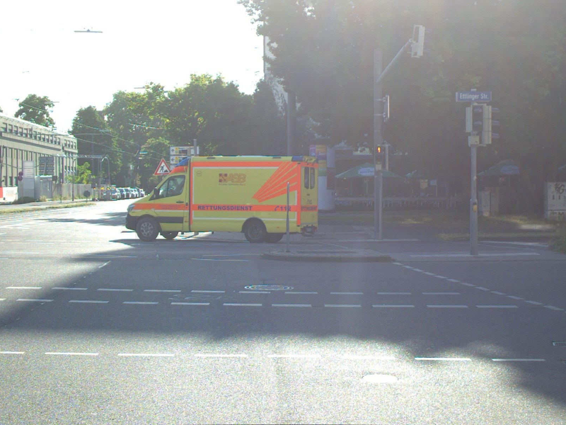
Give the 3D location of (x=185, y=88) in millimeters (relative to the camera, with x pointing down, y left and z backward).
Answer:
(-7802, 6178, -76903)

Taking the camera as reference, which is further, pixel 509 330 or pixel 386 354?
pixel 509 330

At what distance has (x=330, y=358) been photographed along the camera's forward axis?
11478mm

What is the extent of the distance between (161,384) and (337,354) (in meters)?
2.55

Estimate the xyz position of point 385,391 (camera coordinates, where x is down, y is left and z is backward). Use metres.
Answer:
(1.41, -0.82, -9.65)

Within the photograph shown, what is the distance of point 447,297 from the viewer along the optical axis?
58.4 feet

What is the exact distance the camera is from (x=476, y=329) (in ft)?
46.2

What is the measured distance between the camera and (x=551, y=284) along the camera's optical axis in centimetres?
1966

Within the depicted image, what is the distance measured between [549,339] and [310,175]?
80.3 feet

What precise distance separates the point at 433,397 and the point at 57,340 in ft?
15.2

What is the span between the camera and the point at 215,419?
329 inches

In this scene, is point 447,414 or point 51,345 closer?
point 447,414

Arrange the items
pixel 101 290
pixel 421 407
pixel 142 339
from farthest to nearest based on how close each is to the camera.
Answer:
pixel 101 290, pixel 142 339, pixel 421 407

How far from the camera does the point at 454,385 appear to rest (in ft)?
33.2

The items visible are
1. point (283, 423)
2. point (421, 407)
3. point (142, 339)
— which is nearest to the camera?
point (283, 423)

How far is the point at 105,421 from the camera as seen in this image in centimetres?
815

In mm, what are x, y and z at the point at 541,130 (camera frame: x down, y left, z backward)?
(-3072, -9818, -46090)

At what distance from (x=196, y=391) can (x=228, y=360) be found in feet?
5.75

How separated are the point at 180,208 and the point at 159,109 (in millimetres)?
40580

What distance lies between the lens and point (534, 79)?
4281 centimetres

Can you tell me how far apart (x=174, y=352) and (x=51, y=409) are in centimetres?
310

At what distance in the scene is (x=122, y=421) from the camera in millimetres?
8250
